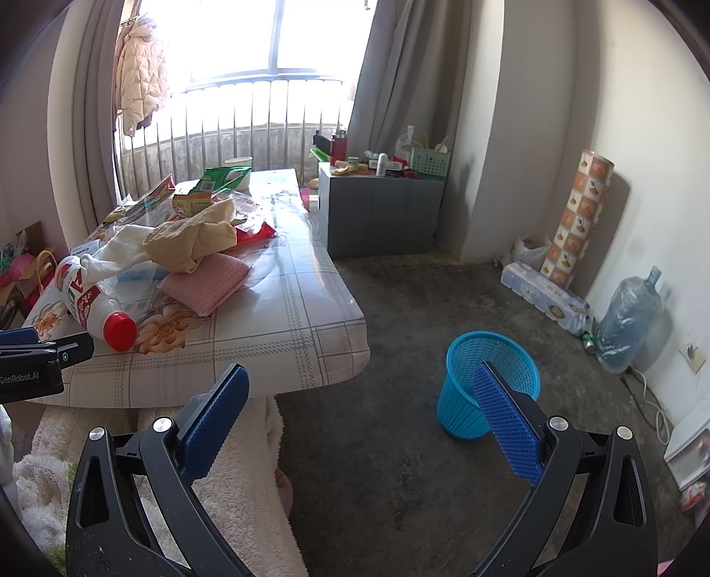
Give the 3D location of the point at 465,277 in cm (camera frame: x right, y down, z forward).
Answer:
(50.5, -6.2, 126.3)

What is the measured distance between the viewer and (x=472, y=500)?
46.8 centimetres

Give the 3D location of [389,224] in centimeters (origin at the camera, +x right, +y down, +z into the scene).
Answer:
(13.1, -30.7, 125.1)

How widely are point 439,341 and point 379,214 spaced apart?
2.074 feet

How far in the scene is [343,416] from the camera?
65.3 cm

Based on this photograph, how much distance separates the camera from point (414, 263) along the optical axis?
1319 millimetres

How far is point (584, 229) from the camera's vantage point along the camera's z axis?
3.073 feet

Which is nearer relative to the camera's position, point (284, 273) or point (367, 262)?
point (284, 273)

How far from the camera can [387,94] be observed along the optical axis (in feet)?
3.709

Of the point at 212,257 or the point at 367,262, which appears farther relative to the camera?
the point at 367,262

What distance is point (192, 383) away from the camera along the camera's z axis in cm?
20.2

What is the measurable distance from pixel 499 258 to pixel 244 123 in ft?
7.393

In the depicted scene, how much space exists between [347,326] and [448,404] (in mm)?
452

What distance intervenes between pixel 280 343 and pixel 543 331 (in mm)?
1138

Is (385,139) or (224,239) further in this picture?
(385,139)

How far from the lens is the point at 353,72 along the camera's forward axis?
1.633 metres

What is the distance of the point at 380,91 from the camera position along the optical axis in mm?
1124
